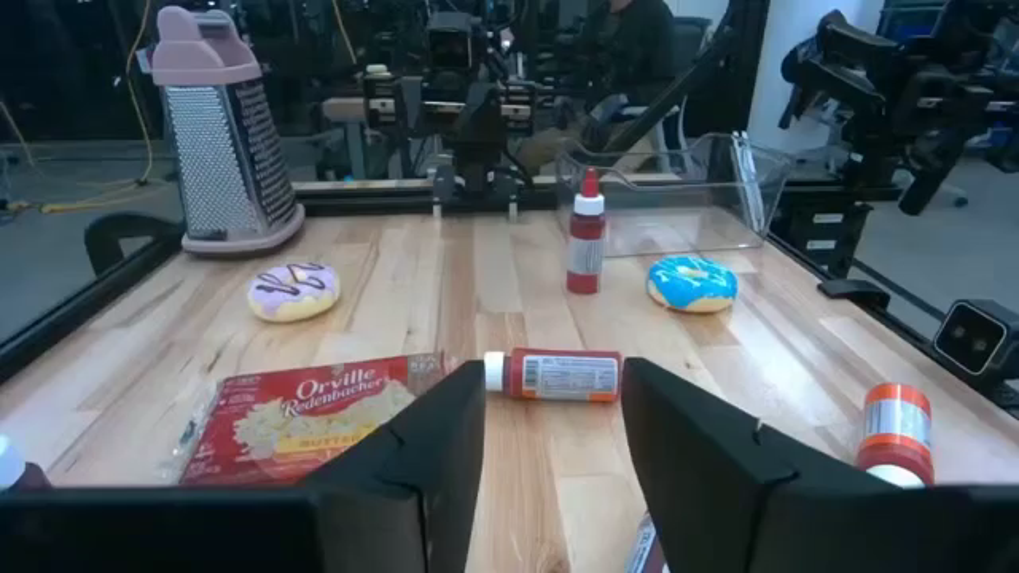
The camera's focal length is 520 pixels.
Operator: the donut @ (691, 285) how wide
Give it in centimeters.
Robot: 8.1 centimeters.
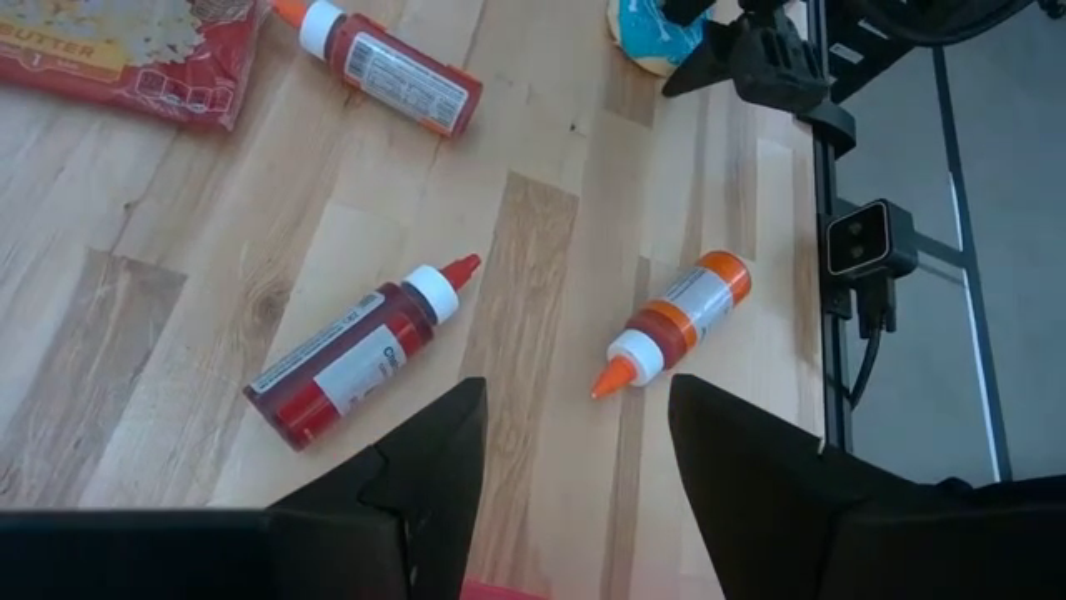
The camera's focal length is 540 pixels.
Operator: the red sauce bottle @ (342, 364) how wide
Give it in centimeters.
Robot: 3.3 centimeters.
